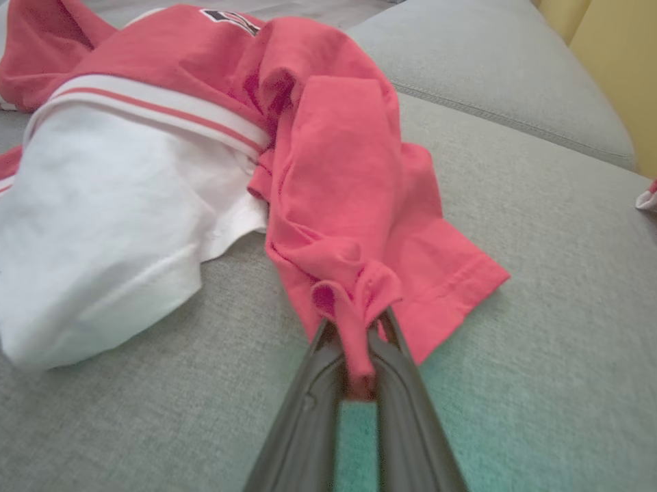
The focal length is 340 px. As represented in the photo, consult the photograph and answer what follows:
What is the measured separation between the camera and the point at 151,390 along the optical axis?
0.116 metres

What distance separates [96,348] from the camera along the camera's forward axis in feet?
0.395

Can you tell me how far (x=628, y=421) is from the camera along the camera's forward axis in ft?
0.391

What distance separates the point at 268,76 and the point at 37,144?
3.79 inches

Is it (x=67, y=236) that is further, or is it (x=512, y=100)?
(x=512, y=100)

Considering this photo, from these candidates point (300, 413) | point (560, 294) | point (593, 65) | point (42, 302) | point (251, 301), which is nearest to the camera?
point (300, 413)

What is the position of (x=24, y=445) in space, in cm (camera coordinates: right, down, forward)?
(-9.6, 6.3, 10.3)

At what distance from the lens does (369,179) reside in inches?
5.04

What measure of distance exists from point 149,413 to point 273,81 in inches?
5.51

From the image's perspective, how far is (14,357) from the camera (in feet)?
0.343

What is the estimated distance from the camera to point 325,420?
63 millimetres

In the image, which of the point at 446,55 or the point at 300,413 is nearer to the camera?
the point at 300,413

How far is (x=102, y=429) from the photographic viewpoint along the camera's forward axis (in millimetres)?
108

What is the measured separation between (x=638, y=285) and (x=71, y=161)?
0.284 metres

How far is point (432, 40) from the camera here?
1.944 ft

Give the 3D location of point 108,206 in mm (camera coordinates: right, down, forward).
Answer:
(-79, -14, 127)

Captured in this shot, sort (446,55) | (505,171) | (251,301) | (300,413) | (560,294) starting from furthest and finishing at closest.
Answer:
(446,55) → (505,171) → (560,294) → (251,301) → (300,413)

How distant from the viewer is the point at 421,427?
0.190 feet

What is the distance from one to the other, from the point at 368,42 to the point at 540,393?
1.957 ft

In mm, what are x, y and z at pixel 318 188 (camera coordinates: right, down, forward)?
(-3, -20, 125)

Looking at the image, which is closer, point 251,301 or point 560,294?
point 251,301

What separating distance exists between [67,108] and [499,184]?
239mm

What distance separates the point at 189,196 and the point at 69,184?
4.1cm
